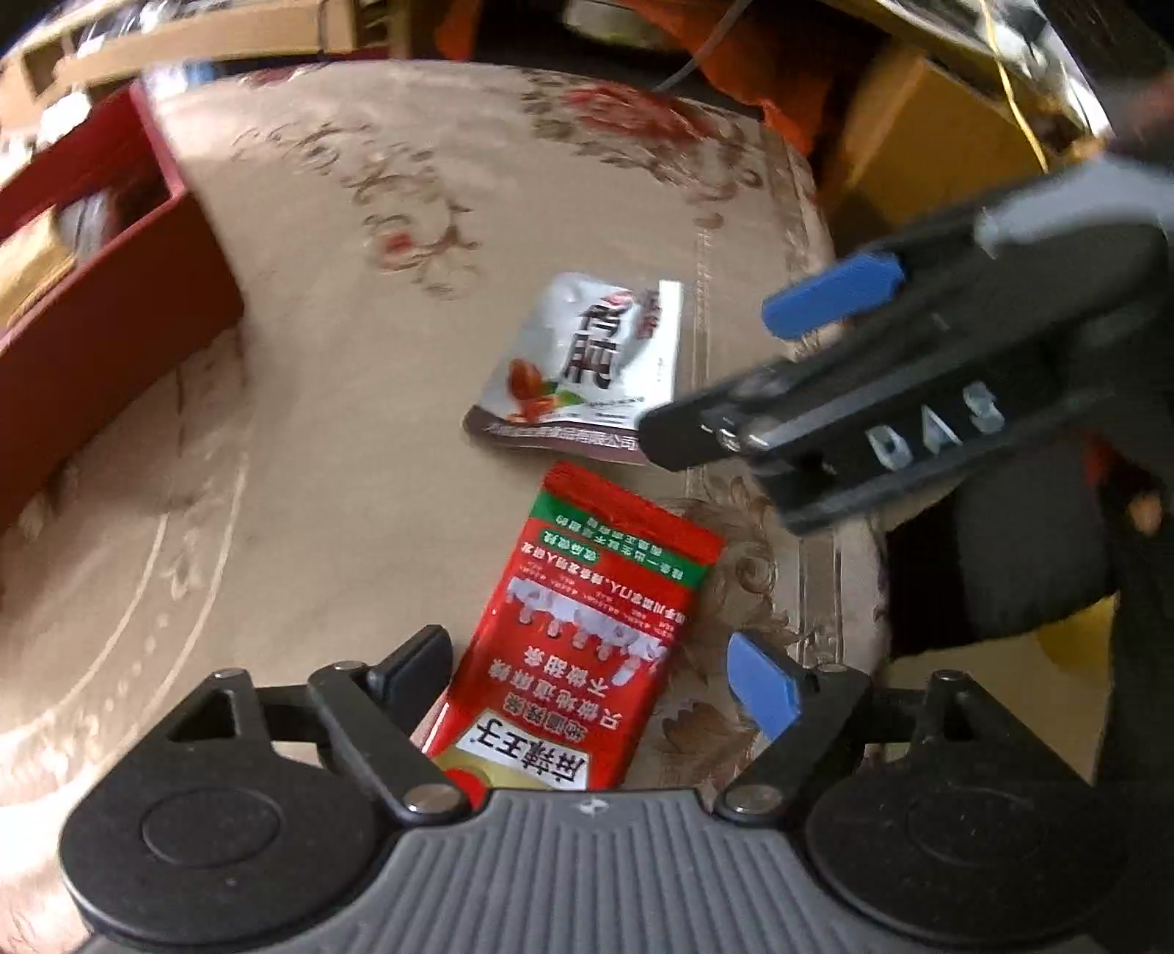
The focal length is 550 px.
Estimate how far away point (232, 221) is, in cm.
18.7
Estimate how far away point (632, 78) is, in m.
0.35
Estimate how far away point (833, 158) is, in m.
0.35
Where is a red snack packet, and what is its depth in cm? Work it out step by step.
Pixel: (556, 684)
Opposite edges: (483, 614), (657, 692)
Span in the image = sqrt((657 - 483)^2 + (692 - 614)^2) = 191 px
True span: about 5.1 cm
Depth = focal length * true span / span in the image = 550 * 5.1 / 191 = 14.7 cm
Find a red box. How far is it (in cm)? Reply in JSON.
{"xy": [156, 293], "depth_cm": 13.0}
